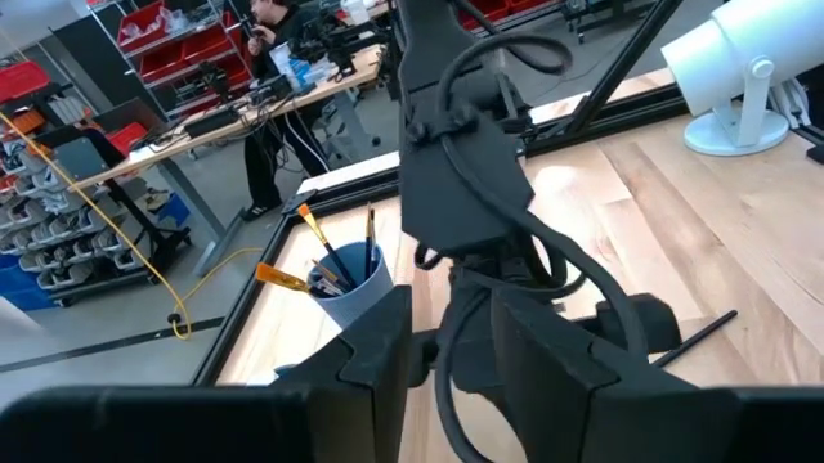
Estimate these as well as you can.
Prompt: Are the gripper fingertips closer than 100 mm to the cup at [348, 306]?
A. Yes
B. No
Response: B

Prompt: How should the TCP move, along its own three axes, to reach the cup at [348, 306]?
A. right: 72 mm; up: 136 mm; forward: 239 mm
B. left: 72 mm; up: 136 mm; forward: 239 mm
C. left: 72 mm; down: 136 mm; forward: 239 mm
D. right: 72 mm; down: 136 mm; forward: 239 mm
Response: C

